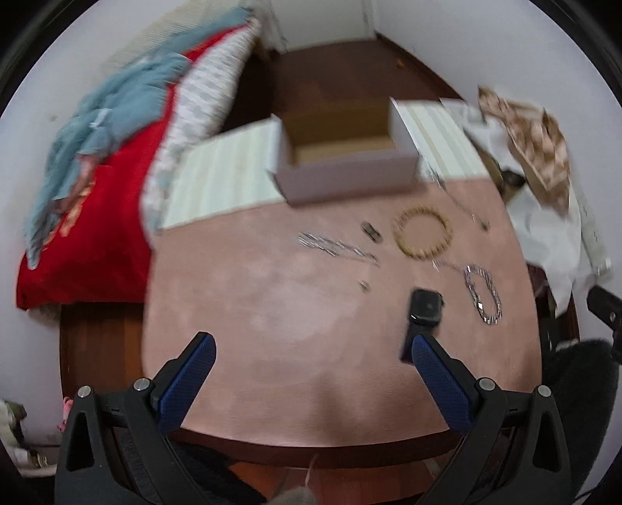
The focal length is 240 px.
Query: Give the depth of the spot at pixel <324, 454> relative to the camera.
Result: 8.2 inches
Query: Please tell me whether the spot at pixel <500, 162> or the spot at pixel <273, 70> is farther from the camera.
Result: the spot at pixel <273, 70>
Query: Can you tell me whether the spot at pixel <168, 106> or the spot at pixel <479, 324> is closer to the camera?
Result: the spot at pixel <479, 324>
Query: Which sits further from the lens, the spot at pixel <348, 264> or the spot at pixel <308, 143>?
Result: the spot at pixel <308, 143>
